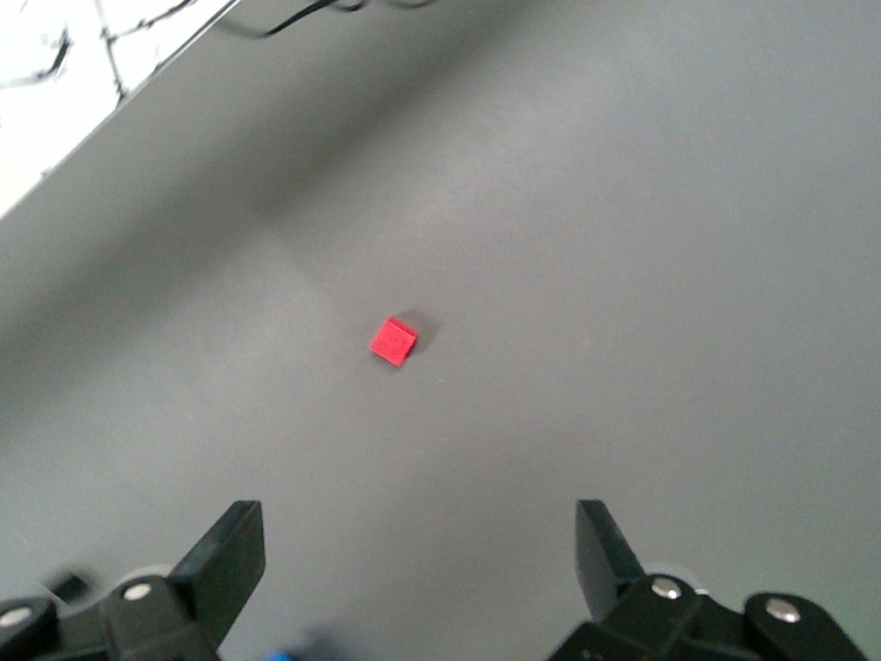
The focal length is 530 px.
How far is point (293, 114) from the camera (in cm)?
56.4
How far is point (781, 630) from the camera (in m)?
0.091
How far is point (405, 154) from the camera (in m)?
0.565
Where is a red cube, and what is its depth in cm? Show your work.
Position in the image: (395, 338)
Edges: (384, 357), (403, 325)
Apparent span = √((403 - 384)² + (357 - 325)²) = 37 px
Actual span ≈ 4.0 cm
Distance = focal length · actual span / apparent span = 530 · 4.0 / 37 = 57.3 cm
